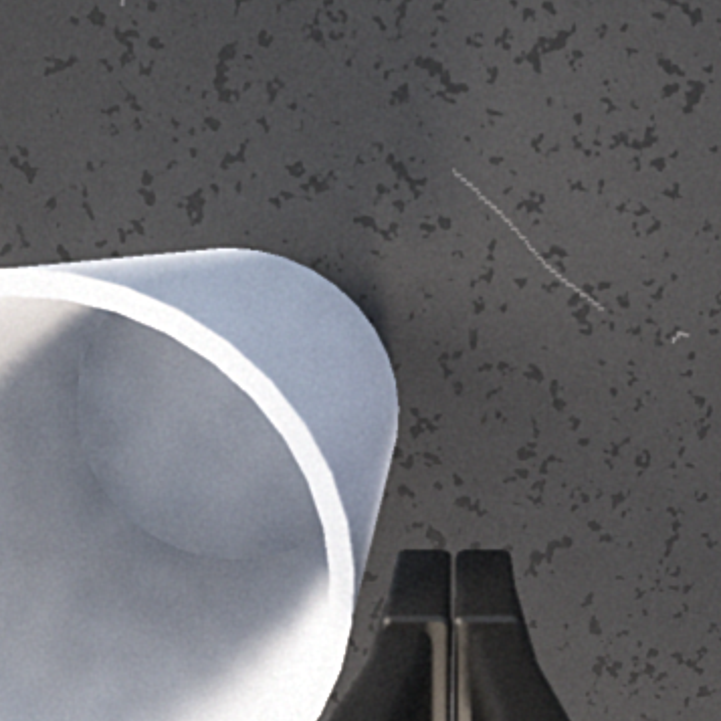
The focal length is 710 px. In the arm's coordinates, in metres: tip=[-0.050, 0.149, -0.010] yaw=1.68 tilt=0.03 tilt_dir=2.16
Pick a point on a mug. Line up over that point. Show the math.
Mug: at (91, 532)
Where the gripper would land: (451, 463)
Error right in the picture ≈ -0.080 m
Error up in the picture ≈ -0.009 m
Picture right, in the arm's axes = (cos(yaw), sin(yaw)) = (cos(1.68), sin(1.68)) = (-0.109, 0.994)
Picture up, in the arm's axes = (-sin(yaw), cos(yaw)) = (-0.994, -0.109)
Move = error right · picture right + error up · picture up = -0.080 · (-0.109, 0.994) + (-0.009) · (-0.994, -0.109) = (0.018, -0.079) m
New position = tip + move = (-0.050, 0.149) + (0.018, -0.079) = (-0.032, 0.070) m
Distance to move = √(0.018² + (-0.079)²) = 0.081 m
Already lined up (within 0.02 m)? 0.081 ≥ 0.02, so no
